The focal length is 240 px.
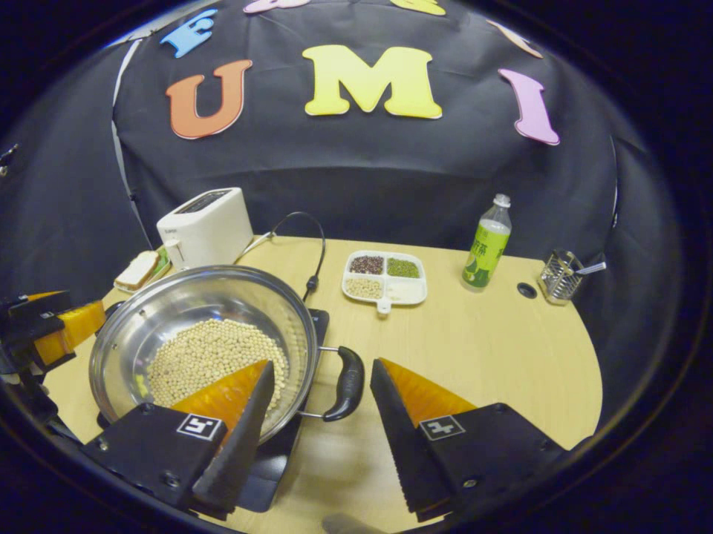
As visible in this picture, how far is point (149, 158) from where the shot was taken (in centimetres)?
48.4

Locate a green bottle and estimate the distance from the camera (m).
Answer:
(485, 245), 0.391 m

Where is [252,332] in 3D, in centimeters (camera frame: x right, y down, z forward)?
(-12.0, 8.8, 25.0)

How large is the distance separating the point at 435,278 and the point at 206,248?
462 mm

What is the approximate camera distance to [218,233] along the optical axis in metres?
0.411

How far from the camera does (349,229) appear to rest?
2.263ft

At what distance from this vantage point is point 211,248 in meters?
0.389

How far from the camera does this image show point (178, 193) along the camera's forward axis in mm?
589

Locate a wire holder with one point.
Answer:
(561, 276)

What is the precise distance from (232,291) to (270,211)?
18.21 inches

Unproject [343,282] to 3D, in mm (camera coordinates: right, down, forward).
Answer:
(-23, 32, 437)

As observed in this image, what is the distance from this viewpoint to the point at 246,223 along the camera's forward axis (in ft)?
1.756

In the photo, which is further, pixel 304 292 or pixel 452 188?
pixel 452 188

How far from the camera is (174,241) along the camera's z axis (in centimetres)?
33.3

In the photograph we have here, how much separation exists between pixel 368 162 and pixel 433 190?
0.194 m

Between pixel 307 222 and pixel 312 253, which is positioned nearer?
pixel 312 253

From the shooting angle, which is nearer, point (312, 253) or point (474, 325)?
point (474, 325)

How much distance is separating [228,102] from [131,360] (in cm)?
71.2

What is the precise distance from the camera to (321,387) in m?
0.270
